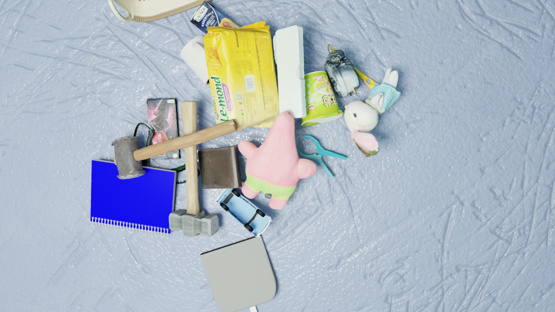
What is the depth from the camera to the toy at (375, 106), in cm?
89.3
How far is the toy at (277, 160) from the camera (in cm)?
89.9
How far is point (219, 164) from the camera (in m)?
0.938
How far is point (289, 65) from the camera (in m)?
0.860
